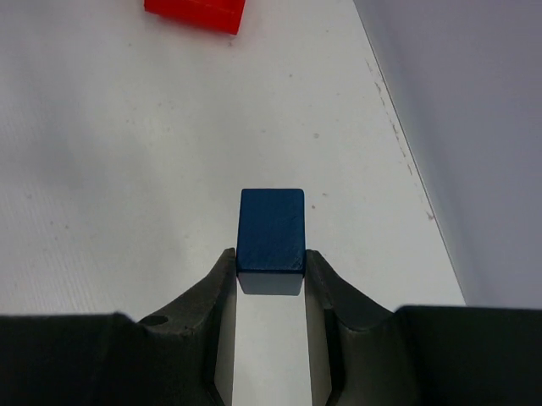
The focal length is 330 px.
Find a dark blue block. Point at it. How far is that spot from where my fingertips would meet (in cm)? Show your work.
Where the fingertips would meet: at (274, 248), depth ~ 14.9 cm
Dark blue block: at (271, 227), depth ~ 13.7 cm
Forward = object depth - fingertip depth = 13.7 - 14.9 = -1.2 cm
Right of the fingertips ~ -0.1 cm
Down from the fingertips ~ -1.0 cm
Straight-line distance = sqrt(forward**2 + right**2 + down**2) = sqrt((-1.2)**2 + (-0.1)**2 + (-1.0)**2) = 1.6 cm
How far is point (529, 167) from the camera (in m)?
0.448
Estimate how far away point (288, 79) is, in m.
0.471
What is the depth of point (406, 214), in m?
0.511
